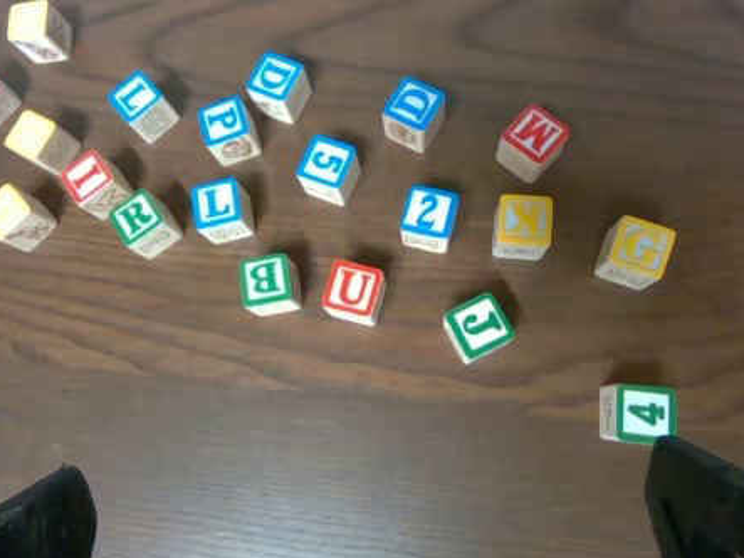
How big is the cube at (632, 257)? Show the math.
Physical size ≈ 3.7 cm
Edge pixels: (624, 284), (645, 222)
Size in pixels = sqrt((645 - 624)^2 + (284 - 222)^2) = 65 px
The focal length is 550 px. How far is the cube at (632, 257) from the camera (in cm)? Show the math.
Distance from the camera = focal length * physical size / size in pixels = 550 * 3.7 / 65 = 31.3 cm
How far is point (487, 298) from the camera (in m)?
0.312
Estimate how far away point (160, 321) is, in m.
0.368
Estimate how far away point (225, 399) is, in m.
0.351
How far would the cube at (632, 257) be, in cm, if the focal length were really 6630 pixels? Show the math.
Distance from the camera = focal length * physical size / size in pixels = 6630 * 3.7 / 65 = 377.4 cm
